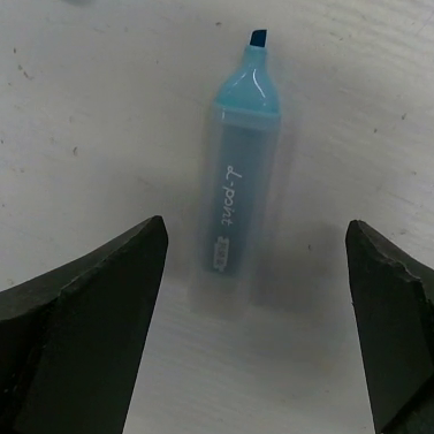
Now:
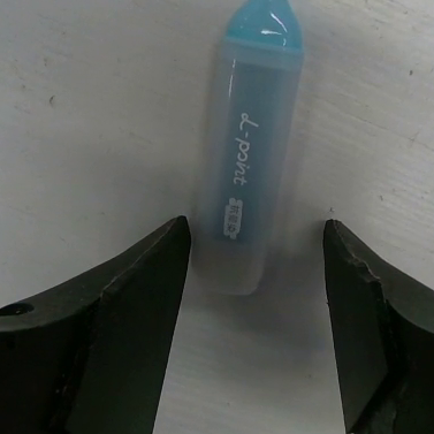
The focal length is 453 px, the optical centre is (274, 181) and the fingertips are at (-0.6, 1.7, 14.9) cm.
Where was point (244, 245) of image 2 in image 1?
[230, 276]
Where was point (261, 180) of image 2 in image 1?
[245, 221]
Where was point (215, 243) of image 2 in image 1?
[206, 273]
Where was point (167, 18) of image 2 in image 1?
[169, 86]
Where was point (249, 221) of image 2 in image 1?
[235, 256]
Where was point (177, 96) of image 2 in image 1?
[177, 148]
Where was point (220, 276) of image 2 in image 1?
[208, 302]
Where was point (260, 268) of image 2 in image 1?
[246, 296]
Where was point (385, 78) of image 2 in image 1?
[352, 135]
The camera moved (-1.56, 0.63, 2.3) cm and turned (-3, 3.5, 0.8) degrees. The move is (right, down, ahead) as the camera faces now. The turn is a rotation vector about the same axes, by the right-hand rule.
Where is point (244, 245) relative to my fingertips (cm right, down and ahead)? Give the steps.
In image 1: (230, 276)
Lens distortion: small
With the camera's turn undone = (230, 276) rotated by (3, -3.5, -0.8) degrees = (204, 253)
Parallax in x = 204 - 244 = -40 px
Pixels from centre = 204 - 274 = -70 px
Depth = (focal length · move right - pixels from centre · move ahead) / parallax = (453 · (-1.56) - (-70) · 2.3) / (-40) = (-706.68 - (-161)) / (-40) = -545.68 / (-40) = 13.6 cm
Right of the camera = (x - centre x) · depth / focal length = (244 - 274) · 13.6 / 453 = -0.9 cm
Down from the camera = (y - centre y) · depth / focal length = (245 - 181) · 13.6 / 453 = 1.9 cm
From the fingertips = (right, down, depth) - fingertips = (-0.9, 1.9, 13.6) - (-0.6, 1.7, 14.9) = (-0.3, 0.2, -1.3) cm
Between the fingers? yes
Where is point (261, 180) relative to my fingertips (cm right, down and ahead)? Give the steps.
In image 1: (245, 221)
Lens distortion: small
With the camera's turn undone = (245, 221) rotated by (3, -3.5, -0.8) degrees = (218, 198)
Parallax in x = 218 - 261 = -43 px
Pixels from centre = 218 - 274 = -56 px
Depth = (focal length · move right - pixels from centre · move ahead) / parallax = (453 · (-1.56) - (-56) · 2.3) / (-43) = (-706.68 - (-128.8)) / (-43) = -577.88 / (-43) = 13.4 cm
Right of the camera = (x - centre x) · depth / focal length = (261 - 274) · 13.4 / 453 = -0.4 cm
Down from the camera = (y - centre y) · depth / focal length = (180 - 181) · 13.4 / 453 = 0.0 cm
From the fingertips = (right, down, depth) - fingertips = (-0.4, 0.0, 13.4) - (-0.6, 1.7, 14.9) = (0.2, -1.7, -1.5) cm
Between the fingers? no
